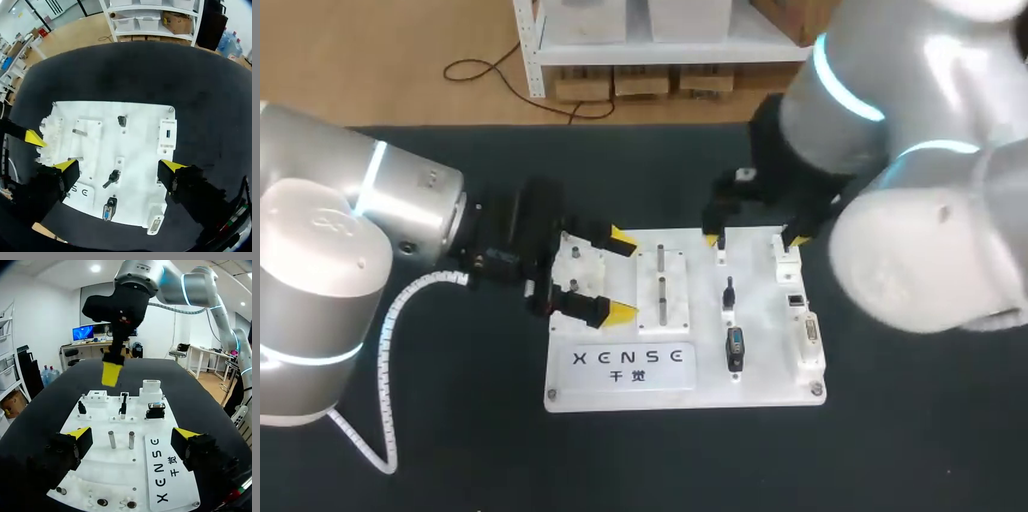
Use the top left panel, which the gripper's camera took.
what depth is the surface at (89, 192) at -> 0.188 meters, roughly.
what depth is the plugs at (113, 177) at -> 0.152 meters, roughly.
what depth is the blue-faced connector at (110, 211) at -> 0.138 meters, roughly.
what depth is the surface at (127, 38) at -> 1.166 meters, roughly.
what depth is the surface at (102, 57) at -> 0.271 meters, roughly.
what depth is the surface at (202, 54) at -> 0.223 meters, roughly.
